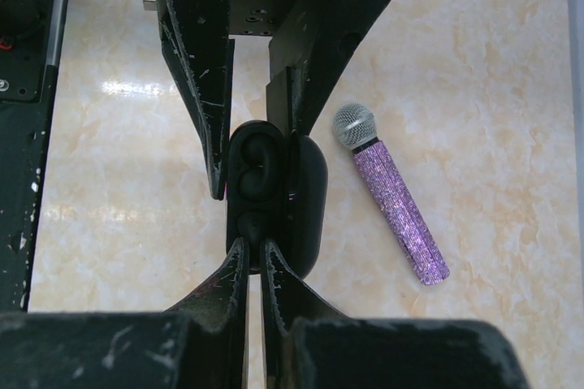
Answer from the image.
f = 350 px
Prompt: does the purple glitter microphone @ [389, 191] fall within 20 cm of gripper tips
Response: No.

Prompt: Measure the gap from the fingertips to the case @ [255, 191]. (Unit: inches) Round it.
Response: About 1 in straight-line.

